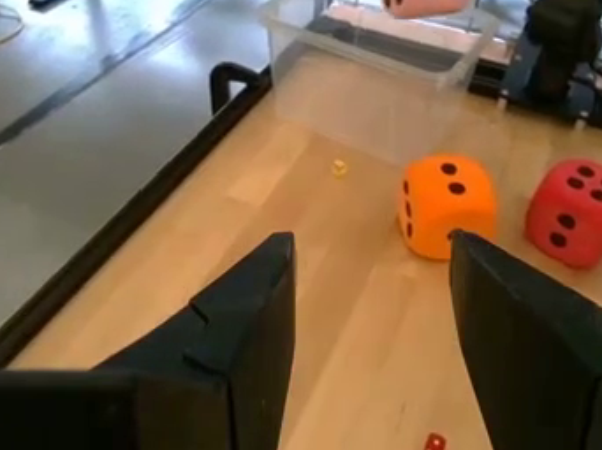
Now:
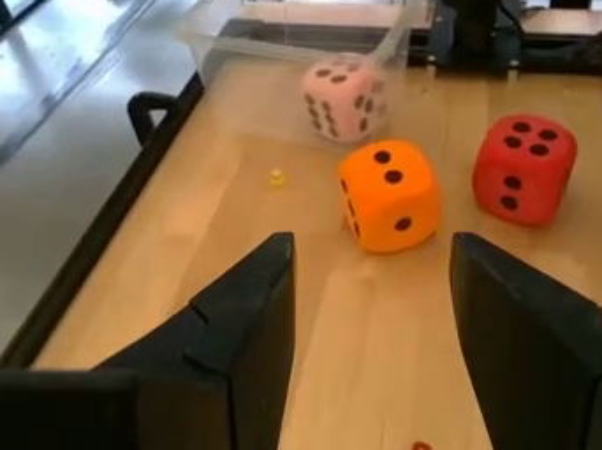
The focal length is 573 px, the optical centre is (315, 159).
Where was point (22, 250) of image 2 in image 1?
[57, 191]
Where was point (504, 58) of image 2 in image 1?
[575, 107]
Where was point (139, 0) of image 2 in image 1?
out of view
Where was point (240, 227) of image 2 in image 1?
[296, 205]
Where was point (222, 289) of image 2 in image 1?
on the gripper
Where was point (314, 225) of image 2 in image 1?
[366, 219]
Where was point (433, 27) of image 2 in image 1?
[512, 64]
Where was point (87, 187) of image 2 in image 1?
[130, 146]
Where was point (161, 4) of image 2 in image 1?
out of view
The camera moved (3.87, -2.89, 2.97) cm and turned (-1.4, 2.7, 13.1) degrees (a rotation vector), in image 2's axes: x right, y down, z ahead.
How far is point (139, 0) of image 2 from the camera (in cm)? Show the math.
Match in image 1: out of view, so can't triangulate
Depth ≈ 303.4 cm
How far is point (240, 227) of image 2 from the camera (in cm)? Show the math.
Match in image 1: (296, 205)
Lens distortion: small
Without the rotation = (296, 205) rotated by (1.4, -2.7, -13.1) degrees = (279, 197)
Disparity in x = 279 - 240 = 39 px
Pixels from centre = 279 - 315 = -36 px
Depth = (focal length · move right - pixels from centre · move ahead) / disparity = (573 · 3.87 - (-36) · 2.97) / 39 = (2217.51 - (-106.92)) / 39 = 2324.43 / 39 = 59.6 cm
